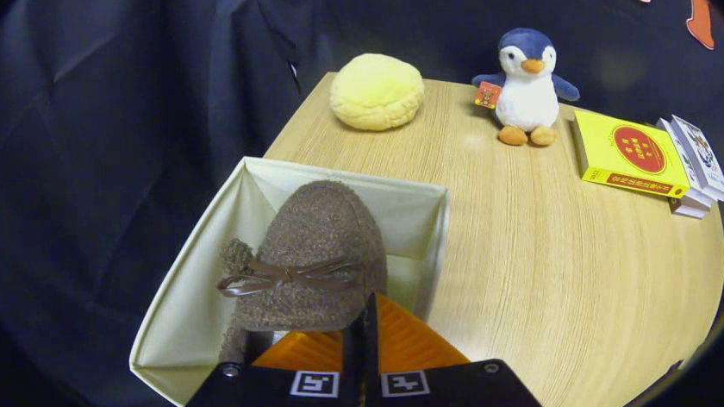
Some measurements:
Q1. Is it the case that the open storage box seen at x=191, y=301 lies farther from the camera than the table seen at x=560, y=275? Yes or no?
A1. No.

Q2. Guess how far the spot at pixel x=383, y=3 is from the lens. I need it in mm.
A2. Close to 527 millimetres.

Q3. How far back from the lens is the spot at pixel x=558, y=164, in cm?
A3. The camera is 39.9 centimetres from the spot at pixel x=558, y=164.

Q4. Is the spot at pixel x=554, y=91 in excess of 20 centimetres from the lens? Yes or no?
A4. Yes.

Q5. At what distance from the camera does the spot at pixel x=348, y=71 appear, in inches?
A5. I'd say 16.7 inches.

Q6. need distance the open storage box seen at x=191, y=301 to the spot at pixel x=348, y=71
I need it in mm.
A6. ~439 millimetres

